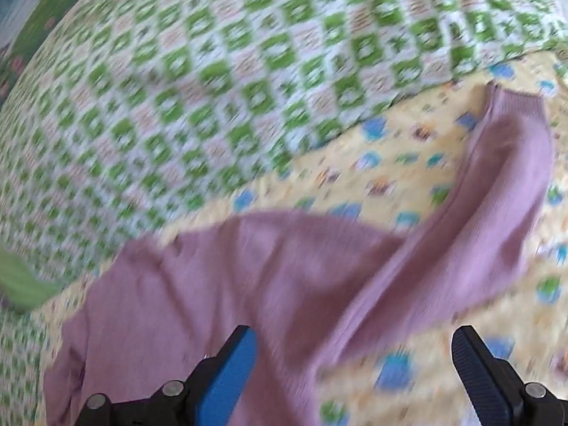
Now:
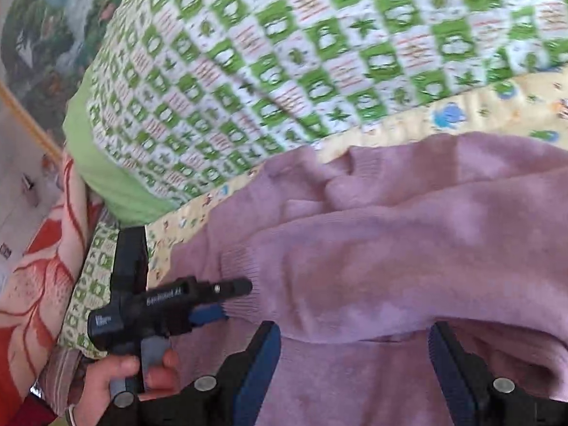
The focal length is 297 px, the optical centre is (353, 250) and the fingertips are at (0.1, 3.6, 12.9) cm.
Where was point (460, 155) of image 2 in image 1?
[243, 231]
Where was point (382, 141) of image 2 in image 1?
[200, 225]
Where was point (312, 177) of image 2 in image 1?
[154, 258]
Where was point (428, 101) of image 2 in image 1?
[231, 188]
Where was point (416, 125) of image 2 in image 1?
[222, 209]
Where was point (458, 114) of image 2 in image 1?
[250, 197]
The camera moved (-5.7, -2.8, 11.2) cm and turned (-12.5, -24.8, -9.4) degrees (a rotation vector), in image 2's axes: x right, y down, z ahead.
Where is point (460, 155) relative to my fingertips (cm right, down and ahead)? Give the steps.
In image 1: (243, 231)
Lens distortion: too large to triangulate
Depth ≈ 21.5 cm
Right of the camera ≈ 8.4 cm
Down from the camera ≈ -7.5 cm
From the fingertips = (right, down, depth) − fingertips = (8.4, -7.5, 21.5) − (0.1, 3.6, 12.9) = (8.3, -11.1, 8.6) cm
Would closing now pinch that exact spot? no
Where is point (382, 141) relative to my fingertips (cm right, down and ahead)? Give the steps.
In image 1: (200, 225)
Lens distortion: too large to triangulate
Depth ≈ 30.6 cm
Right of the camera ≈ 3.2 cm
Down from the camera ≈ -11.8 cm
From the fingertips = (right, down, depth) − fingertips = (3.2, -11.8, 30.6) − (0.1, 3.6, 12.9) = (3.1, -15.4, 17.7) cm
Would closing now pinch that exact spot? no
